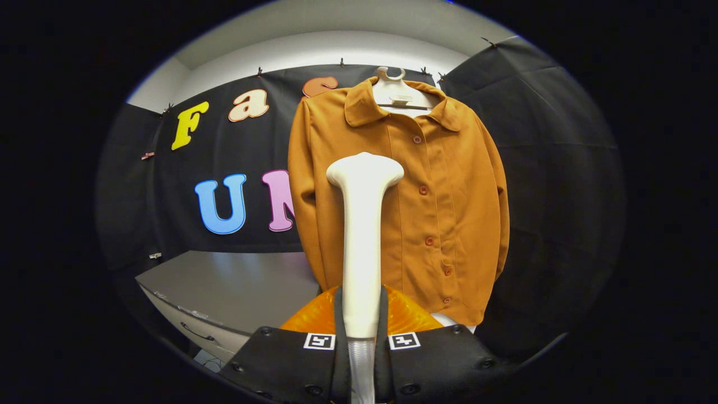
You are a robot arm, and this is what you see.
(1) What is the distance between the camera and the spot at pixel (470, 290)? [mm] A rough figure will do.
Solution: 301 mm
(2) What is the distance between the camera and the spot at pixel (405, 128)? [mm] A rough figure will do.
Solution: 282 mm
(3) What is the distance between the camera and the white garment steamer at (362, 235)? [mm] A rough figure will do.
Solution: 138 mm
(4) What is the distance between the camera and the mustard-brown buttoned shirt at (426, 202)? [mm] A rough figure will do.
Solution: 297 mm
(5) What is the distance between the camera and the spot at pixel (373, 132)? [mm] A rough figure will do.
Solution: 285 mm
